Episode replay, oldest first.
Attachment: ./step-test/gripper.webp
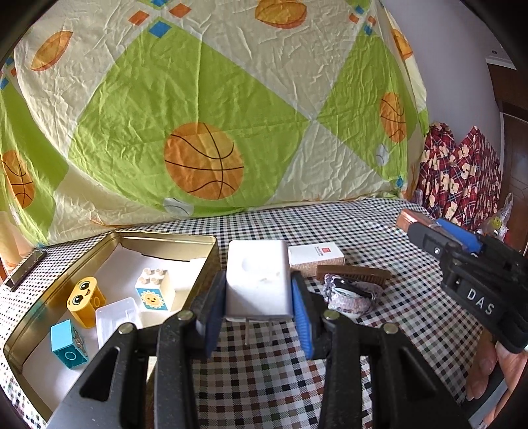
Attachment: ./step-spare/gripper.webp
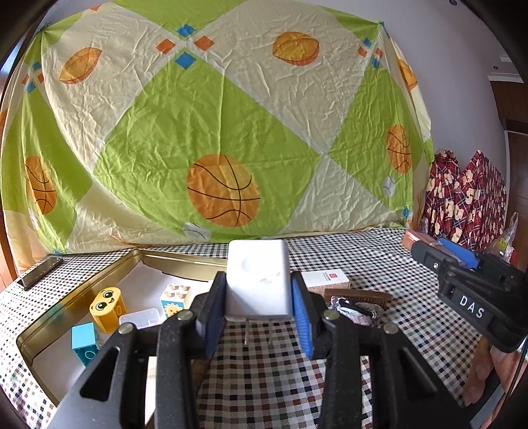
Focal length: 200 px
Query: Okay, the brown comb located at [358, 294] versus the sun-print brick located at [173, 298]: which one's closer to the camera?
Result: sun-print brick
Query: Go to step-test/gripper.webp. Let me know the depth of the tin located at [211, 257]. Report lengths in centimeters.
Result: 22.8
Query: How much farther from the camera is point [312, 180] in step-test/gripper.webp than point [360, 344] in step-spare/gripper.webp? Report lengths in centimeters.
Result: 39.2
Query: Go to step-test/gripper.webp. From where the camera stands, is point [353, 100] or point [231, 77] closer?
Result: point [231, 77]
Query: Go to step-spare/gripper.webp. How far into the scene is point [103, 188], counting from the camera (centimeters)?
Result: 36.1
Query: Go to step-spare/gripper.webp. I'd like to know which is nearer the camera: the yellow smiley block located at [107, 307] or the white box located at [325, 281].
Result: yellow smiley block
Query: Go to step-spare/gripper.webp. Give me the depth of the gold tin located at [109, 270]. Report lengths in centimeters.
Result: 24.9
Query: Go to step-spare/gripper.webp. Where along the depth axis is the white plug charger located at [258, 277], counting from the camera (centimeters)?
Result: 10.8
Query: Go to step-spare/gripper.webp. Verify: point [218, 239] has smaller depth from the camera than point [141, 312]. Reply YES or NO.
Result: NO
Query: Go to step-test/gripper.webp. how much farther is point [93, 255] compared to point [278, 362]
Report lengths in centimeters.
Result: 8.1
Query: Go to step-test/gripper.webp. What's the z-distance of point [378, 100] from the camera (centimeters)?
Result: 41.4
